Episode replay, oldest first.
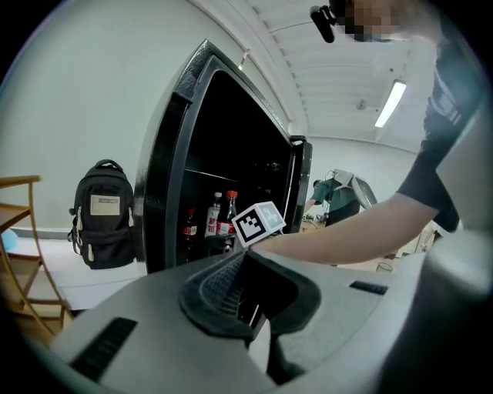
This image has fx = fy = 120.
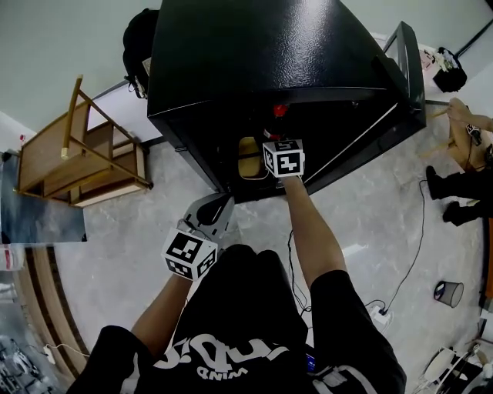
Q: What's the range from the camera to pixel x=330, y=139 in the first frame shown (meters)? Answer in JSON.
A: {"estimate_m": 2.76}
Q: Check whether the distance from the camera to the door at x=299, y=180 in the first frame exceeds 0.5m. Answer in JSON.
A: {"estimate": false}
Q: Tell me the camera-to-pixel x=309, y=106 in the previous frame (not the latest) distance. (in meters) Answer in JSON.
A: {"estimate_m": 2.10}
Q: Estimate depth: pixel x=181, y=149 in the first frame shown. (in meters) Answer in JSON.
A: {"estimate_m": 0.10}
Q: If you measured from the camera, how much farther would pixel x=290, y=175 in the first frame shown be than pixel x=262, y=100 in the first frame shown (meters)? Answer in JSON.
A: {"estimate_m": 0.18}
